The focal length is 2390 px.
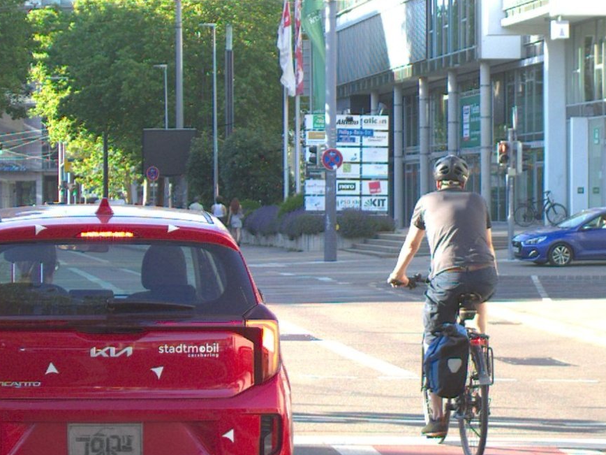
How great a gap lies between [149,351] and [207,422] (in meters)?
0.38

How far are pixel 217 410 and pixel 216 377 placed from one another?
0.46 ft

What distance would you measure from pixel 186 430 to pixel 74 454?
470 millimetres

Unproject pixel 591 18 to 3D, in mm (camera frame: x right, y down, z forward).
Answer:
(8630, -6198, 71832)

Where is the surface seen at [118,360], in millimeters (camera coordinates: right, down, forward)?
(-764, 545, 9876)

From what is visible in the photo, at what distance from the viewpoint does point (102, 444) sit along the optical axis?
9.86 meters

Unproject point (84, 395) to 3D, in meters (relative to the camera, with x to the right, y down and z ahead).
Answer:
(-0.90, 0.69, 9.89)

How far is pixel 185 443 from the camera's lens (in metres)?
9.88

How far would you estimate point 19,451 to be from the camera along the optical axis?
9.83 metres

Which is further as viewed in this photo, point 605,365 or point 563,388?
point 605,365

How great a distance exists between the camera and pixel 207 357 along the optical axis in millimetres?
9930

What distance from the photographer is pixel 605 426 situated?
1658 centimetres

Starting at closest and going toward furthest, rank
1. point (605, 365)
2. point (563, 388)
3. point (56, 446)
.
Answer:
point (56, 446) → point (563, 388) → point (605, 365)

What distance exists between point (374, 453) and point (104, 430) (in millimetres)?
4687

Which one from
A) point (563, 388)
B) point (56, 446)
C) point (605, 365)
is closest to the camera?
point (56, 446)

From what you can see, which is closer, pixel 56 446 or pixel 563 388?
pixel 56 446

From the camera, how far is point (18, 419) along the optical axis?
32.3 feet

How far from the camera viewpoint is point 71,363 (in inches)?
388

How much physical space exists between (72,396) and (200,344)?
58 cm

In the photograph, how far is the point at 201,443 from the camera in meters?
9.96

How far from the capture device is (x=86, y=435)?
9.85m

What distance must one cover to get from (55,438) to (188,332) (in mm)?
702
